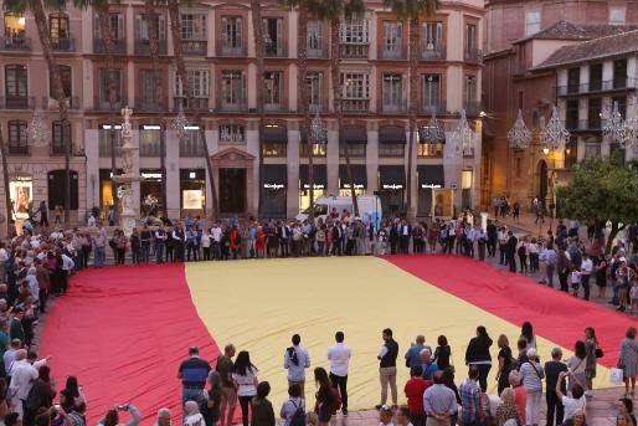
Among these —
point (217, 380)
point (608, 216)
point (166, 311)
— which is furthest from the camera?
point (608, 216)

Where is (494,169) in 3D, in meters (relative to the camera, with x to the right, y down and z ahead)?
(13.66, -3.37, 69.32)

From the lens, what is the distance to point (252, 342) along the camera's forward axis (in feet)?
71.7

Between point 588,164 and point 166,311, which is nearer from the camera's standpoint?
point 166,311

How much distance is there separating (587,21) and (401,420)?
65.8 meters

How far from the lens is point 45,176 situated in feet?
183

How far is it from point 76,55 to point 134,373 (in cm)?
4096

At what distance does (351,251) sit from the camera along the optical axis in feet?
122

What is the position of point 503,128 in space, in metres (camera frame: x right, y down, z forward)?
(14.49, -6.63, 70.13)

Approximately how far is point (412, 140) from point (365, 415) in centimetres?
3552

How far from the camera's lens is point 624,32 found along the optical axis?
59.1 metres

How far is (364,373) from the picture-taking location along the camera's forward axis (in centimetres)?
1905

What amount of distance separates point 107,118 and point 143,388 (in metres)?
40.5

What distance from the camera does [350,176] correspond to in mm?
49940

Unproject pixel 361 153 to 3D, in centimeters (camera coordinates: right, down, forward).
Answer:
(279, -387, 5816)

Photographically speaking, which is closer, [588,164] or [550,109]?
[588,164]

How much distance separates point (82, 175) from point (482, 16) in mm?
28940

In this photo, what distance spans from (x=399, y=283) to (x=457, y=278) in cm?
232

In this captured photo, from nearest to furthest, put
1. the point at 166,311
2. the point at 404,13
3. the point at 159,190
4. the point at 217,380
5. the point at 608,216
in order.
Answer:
1. the point at 217,380
2. the point at 166,311
3. the point at 608,216
4. the point at 404,13
5. the point at 159,190

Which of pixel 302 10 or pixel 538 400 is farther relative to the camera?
pixel 302 10

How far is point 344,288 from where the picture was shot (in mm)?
29029

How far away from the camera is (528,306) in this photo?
26.5 metres

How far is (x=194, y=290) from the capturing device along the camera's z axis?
28670mm
